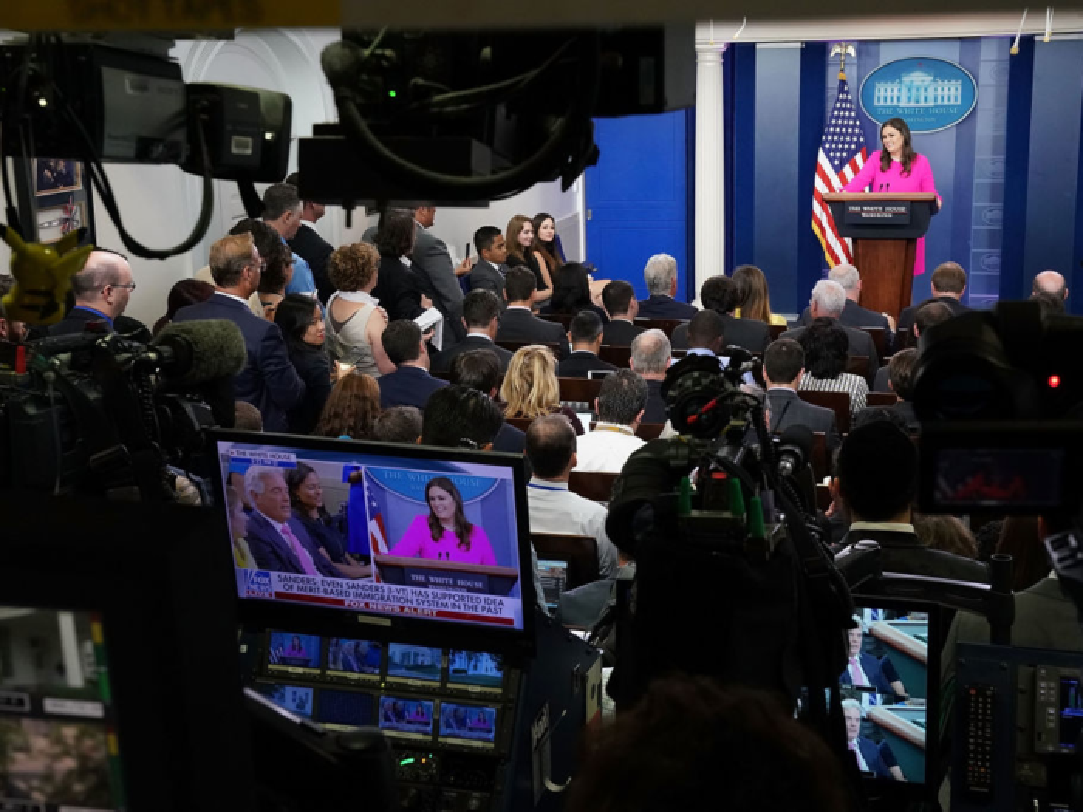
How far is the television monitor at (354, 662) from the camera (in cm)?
268.9
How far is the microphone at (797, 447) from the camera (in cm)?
248.4
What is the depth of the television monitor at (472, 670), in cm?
260.0
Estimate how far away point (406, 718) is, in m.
2.625
